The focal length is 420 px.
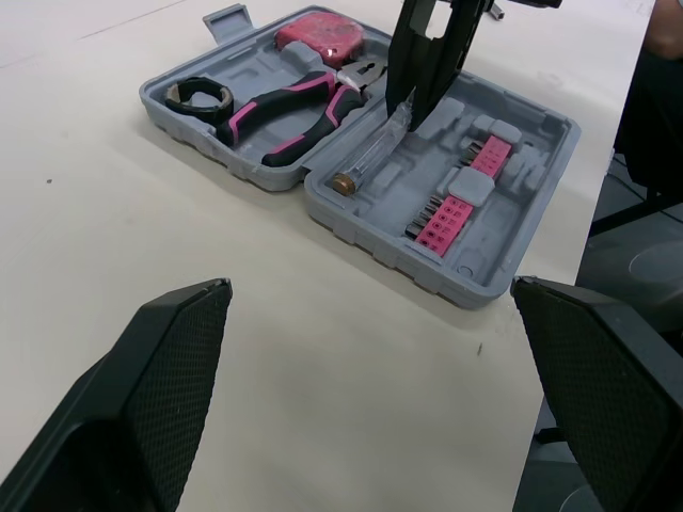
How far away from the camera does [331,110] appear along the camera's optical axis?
0.909ft

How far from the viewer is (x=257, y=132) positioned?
0.868 ft

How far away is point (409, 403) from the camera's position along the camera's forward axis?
0.182 meters

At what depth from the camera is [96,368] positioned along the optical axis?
6.4 cm

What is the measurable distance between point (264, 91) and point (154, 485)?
0.890 feet

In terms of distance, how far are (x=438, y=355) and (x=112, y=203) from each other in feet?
0.621

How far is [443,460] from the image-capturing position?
17.1 centimetres

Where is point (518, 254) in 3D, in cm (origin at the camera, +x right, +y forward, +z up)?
(9.1, 21.6, 0.4)

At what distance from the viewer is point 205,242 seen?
21.8cm

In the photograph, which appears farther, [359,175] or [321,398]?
[359,175]

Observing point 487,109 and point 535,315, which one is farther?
point 487,109

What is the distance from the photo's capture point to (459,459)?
172 mm

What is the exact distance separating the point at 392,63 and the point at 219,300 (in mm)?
199

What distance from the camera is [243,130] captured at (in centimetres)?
25.7

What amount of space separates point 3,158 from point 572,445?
11.86 inches

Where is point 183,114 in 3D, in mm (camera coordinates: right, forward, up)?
(-98, 256, 90)

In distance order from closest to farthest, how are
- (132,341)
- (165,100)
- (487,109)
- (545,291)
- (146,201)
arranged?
(132,341)
(545,291)
(146,201)
(165,100)
(487,109)

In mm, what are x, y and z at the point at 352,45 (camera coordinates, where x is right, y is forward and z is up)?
(9, 332, 173)

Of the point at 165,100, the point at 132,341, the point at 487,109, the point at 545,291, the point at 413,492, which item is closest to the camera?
the point at 132,341

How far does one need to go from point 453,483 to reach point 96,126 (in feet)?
0.926

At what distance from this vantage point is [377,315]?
20.6 centimetres

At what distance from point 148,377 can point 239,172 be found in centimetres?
19.3

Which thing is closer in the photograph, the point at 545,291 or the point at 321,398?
the point at 545,291
